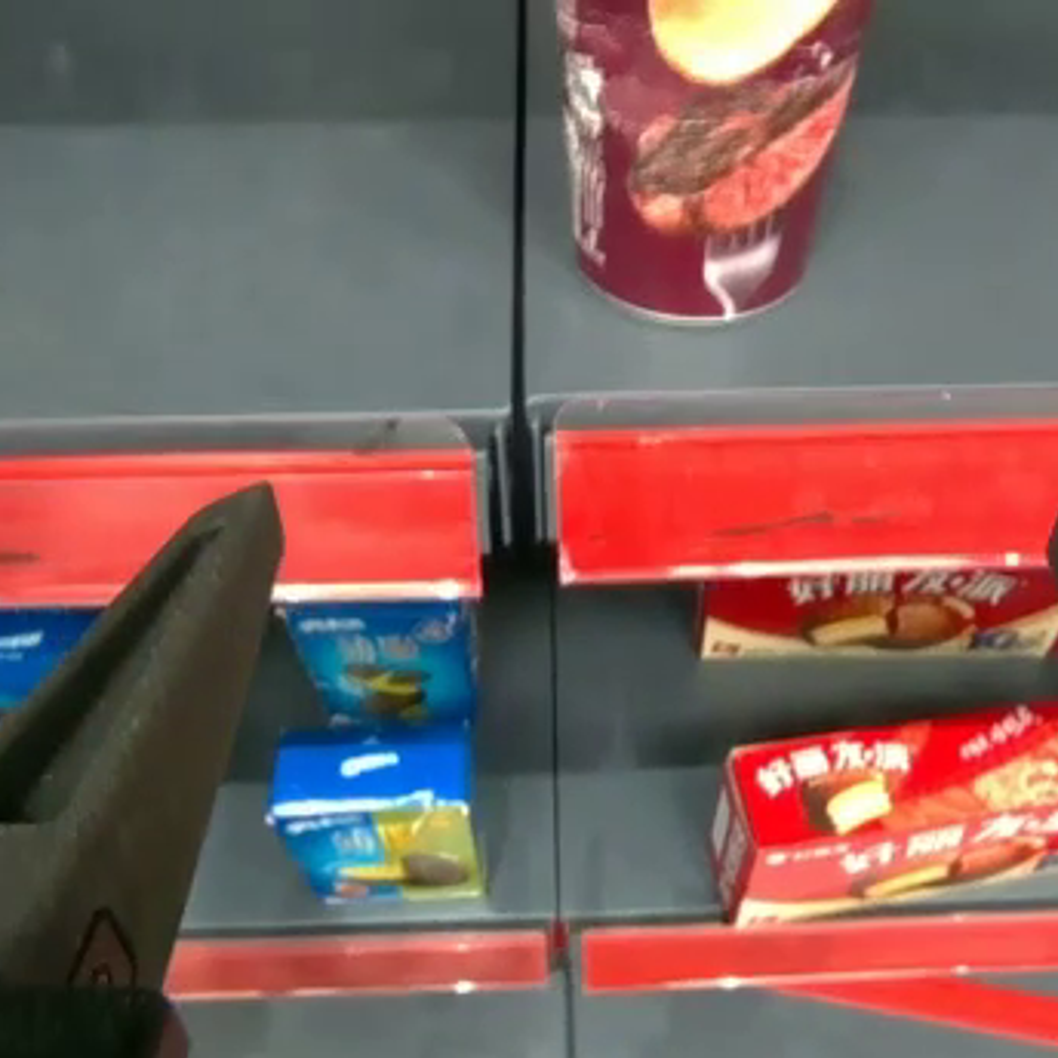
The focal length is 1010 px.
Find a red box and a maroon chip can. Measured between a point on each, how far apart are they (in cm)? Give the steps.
Red box: at (890, 813), depth ~ 50.3 cm
Maroon chip can: at (705, 78), depth ~ 22.6 cm
Offset in the image plane ~ 26.7 cm
Depth offset = 50.3 - 22.6 = 27.7 cm
Total distance = sqrt(offset in the image plane**2 + depth offset**2) = sqrt(26.7**2 + 27.7**2) = 38.5 cm
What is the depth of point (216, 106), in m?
0.343
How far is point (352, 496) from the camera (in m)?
0.252
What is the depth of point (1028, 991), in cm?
85.2
